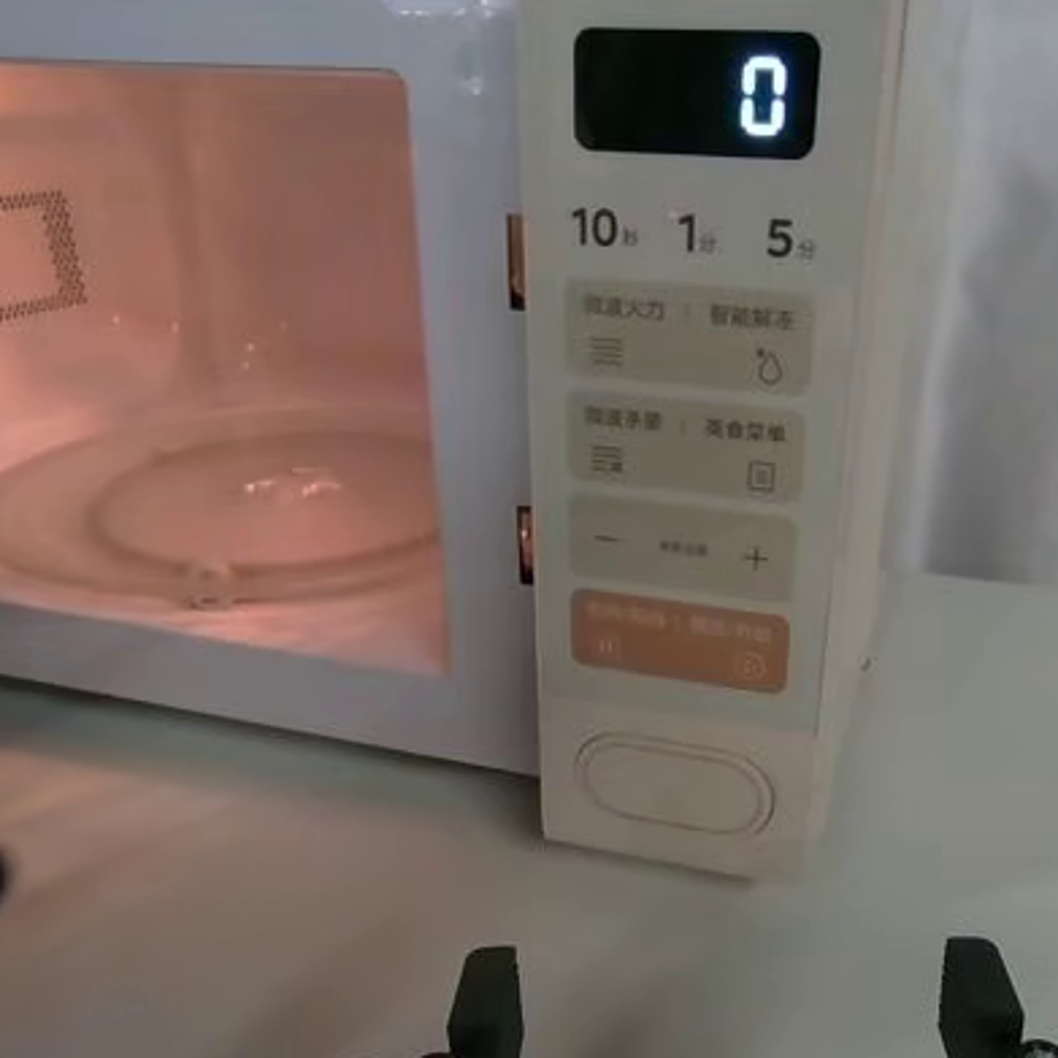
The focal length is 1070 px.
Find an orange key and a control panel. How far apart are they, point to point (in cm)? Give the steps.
Orange key: at (680, 642), depth ≈ 28.1 cm
Control panel: at (680, 780), depth ≈ 30.1 cm
Offset across the image ≈ 3.9 cm
Depth offset = 30.1 - 28.1 = 2.0 cm
Total distance = √(offset across the image² + depth offset²) = √(3.9² + 2.0²) = 4.4 cm
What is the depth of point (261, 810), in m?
0.351
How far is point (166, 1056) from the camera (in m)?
0.264
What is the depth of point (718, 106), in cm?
22.4
